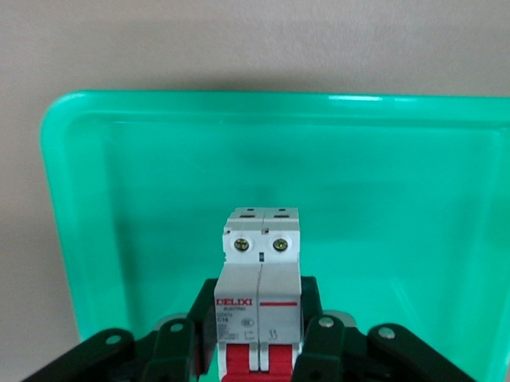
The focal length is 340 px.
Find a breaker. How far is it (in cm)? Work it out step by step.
Location: (257, 293)
Endpoints: (214, 294), (300, 294)
Size in the image = 300 - 214 = 86 px
Actual size ≈ 3.5 cm
Depth = focal length * actual size / size in the image = 340 * 3.5 / 86 = 13.8 cm
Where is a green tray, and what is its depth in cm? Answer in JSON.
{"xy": [424, 195], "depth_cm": 25.0}
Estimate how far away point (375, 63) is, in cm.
22.2
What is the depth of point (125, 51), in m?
0.22
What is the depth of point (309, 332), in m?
0.11
